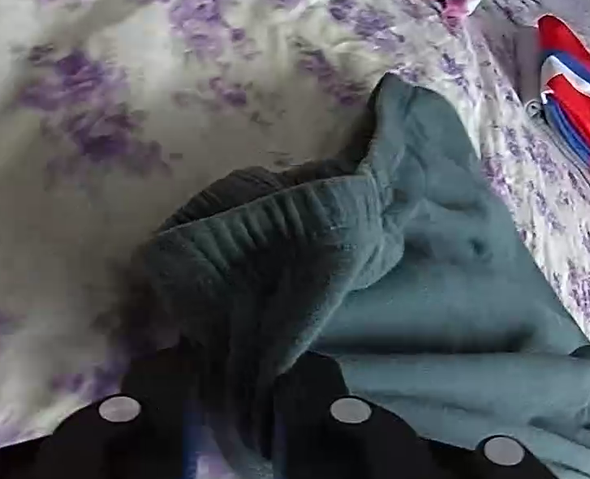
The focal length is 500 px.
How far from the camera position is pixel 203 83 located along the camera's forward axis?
7.69 inches

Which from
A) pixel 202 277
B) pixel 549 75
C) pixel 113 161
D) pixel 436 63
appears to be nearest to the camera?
pixel 202 277

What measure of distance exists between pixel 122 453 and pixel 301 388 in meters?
0.035

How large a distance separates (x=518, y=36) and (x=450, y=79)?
1.357 feet

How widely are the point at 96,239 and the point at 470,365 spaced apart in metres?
0.138

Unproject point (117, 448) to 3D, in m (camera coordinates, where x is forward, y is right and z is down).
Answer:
(0.069, -0.026, 0.033)

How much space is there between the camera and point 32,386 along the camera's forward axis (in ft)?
0.333

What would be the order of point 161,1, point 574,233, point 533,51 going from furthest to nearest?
1. point 533,51
2. point 574,233
3. point 161,1

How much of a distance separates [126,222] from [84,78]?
52 mm

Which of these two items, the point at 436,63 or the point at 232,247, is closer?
the point at 232,247

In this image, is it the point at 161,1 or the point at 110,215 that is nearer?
the point at 110,215

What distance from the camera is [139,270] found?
0.442 ft

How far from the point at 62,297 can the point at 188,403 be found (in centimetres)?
5.5

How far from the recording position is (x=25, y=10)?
14.2cm

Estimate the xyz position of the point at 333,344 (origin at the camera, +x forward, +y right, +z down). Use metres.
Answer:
(0.150, 0.012, 0.032)

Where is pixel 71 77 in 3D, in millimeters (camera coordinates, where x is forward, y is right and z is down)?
(143, -72, -52)

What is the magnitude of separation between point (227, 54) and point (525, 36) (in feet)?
1.971

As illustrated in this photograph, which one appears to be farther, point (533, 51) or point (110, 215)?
point (533, 51)

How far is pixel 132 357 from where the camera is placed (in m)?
0.122

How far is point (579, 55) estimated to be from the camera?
55.0cm

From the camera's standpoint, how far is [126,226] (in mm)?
138

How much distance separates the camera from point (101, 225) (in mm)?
131

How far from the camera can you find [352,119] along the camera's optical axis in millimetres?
257
